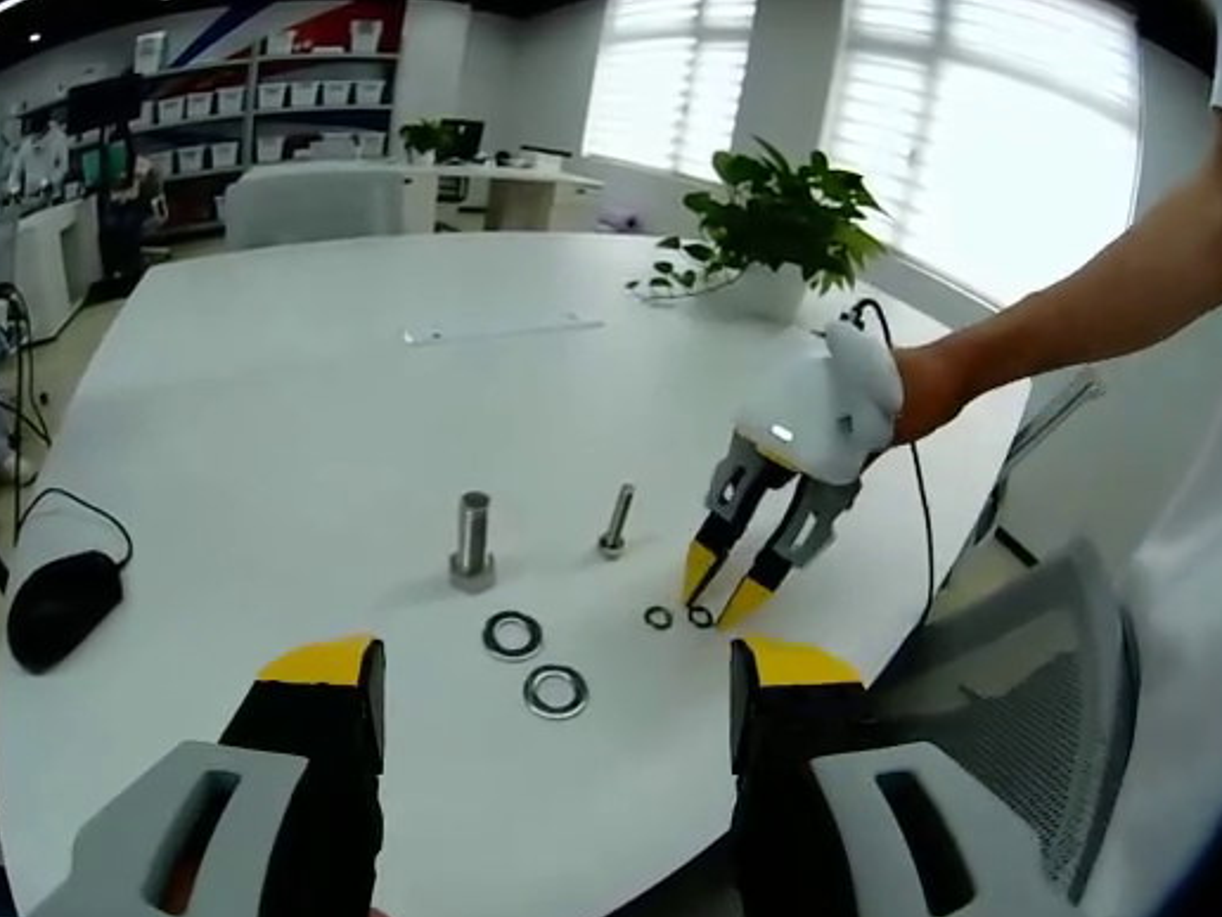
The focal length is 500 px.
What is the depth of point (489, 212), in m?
3.486
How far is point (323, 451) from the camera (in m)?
0.407
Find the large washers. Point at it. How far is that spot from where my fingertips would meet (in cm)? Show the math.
Where the fingertips would meet: at (559, 660), depth: about 11.6 cm
Large washers: at (515, 636), depth: about 28.6 cm
Ahead = object depth - fingertip depth = 28.6 - 11.6 = 17.0 cm
Right of the fingertips: about -2.2 cm
Down from the fingertips: about 7.0 cm
Distance = sqrt(ahead^2 + right^2 + down^2) = sqrt(17.0^2 + (-2.2)^2 + 7.0^2) = 18.5 cm
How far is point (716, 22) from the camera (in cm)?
251.5
